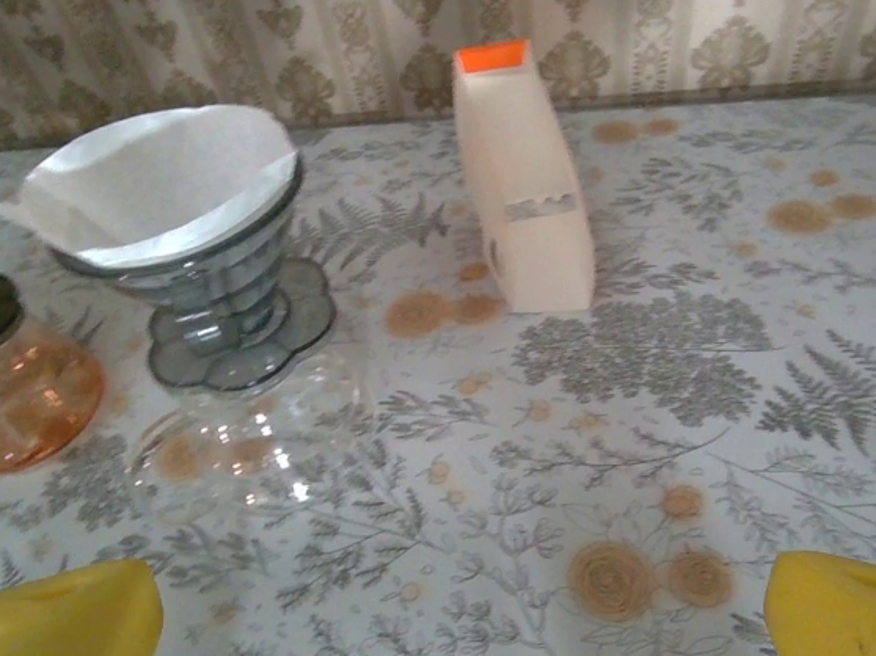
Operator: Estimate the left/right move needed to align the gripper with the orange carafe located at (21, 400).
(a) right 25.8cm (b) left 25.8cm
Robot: b
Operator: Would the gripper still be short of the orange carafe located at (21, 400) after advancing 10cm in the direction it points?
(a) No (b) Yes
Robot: b
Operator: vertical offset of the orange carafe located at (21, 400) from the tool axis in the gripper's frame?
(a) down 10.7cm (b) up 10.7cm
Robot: a
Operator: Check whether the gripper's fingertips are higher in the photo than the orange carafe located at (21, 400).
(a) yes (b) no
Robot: b
